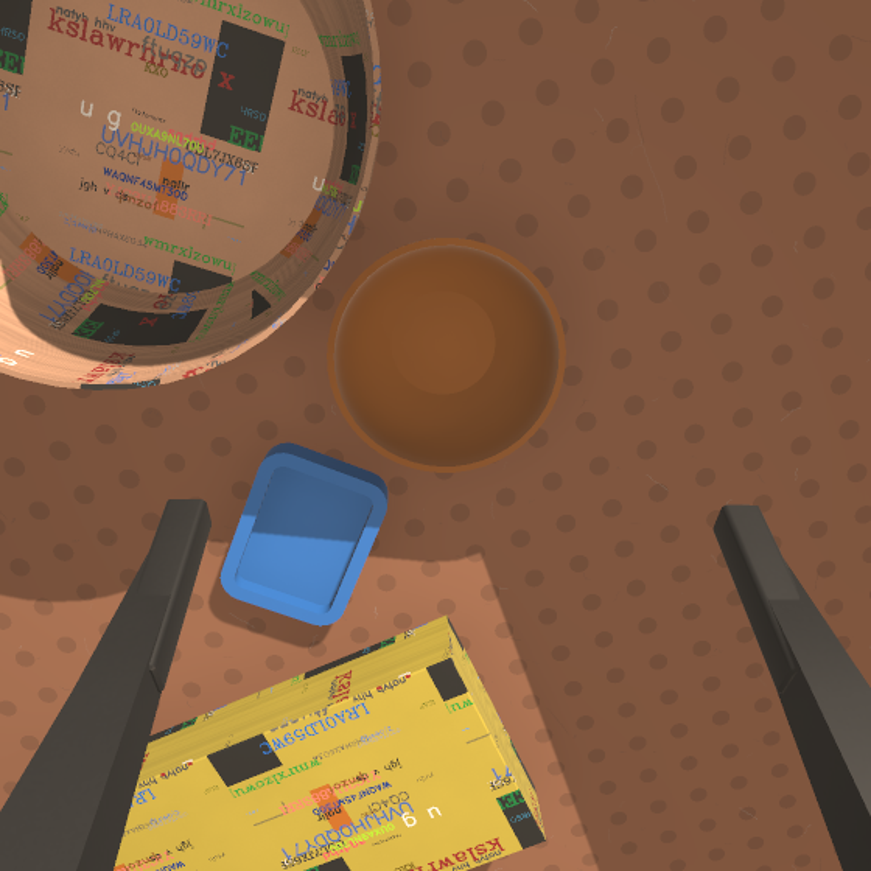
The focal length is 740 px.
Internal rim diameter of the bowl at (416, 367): 9.2 centimeters
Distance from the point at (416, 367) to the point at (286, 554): 11.3 centimeters
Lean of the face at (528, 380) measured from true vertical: 34°
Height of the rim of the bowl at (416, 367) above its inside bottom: 3.6 centimeters
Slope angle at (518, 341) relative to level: 44°
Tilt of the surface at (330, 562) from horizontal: 0°
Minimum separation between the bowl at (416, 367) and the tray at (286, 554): 2.8 centimeters
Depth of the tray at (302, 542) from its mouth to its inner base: 0.8 centimeters
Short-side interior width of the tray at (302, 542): 4.9 centimeters
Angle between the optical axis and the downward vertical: 18°
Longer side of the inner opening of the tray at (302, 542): 6.8 centimeters
